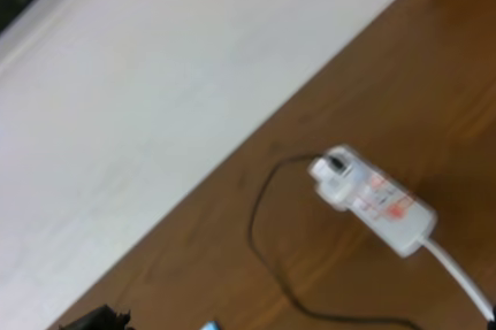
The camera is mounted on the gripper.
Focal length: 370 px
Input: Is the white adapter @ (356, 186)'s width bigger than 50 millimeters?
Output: Yes.
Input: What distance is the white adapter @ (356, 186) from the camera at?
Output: Roughly 514 millimeters.
